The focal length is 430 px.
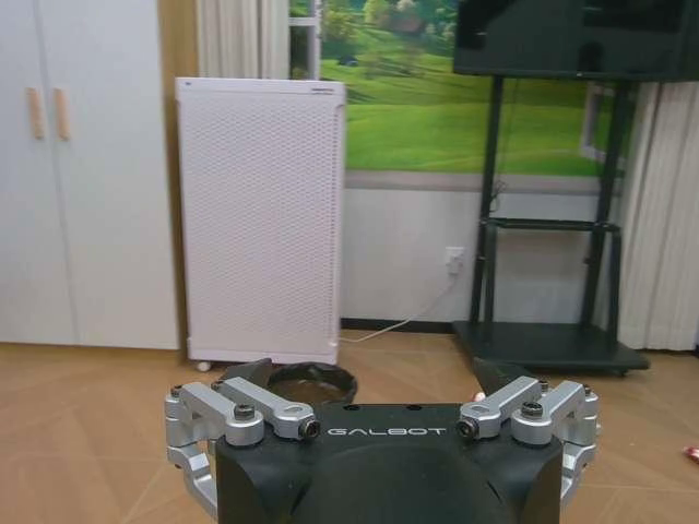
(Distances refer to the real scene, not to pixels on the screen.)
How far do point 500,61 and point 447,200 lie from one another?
2.006 ft

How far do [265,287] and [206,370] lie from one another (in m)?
0.41

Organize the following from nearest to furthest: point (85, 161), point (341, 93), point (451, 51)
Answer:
1. point (341, 93)
2. point (85, 161)
3. point (451, 51)

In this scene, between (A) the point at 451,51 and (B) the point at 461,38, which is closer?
(B) the point at 461,38

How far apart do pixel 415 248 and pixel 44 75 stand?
5.166 ft

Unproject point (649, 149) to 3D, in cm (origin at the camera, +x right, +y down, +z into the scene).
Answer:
(123.2, -49.8, 177.4)

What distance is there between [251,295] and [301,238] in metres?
0.28

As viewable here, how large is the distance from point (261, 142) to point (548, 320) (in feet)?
5.18

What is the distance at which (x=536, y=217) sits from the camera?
1985mm

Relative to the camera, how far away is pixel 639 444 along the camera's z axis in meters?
1.30

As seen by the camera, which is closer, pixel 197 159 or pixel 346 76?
pixel 197 159

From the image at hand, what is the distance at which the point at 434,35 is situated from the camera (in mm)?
1823

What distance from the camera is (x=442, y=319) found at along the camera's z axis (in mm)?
2120

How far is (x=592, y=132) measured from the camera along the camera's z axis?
1.89m

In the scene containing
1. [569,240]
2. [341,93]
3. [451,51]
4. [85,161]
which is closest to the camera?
[341,93]

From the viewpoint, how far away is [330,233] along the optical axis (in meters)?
1.51

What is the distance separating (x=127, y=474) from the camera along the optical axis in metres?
1.10

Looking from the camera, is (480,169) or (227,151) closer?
(227,151)

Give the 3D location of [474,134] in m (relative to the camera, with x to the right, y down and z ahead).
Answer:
(0.542, -0.596, 1.911)

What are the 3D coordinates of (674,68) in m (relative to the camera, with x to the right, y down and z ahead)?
(1.212, -0.757, 1.613)

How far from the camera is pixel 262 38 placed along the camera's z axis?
5.626 feet

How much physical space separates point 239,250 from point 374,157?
2.578ft

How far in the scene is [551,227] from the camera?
5.624 feet
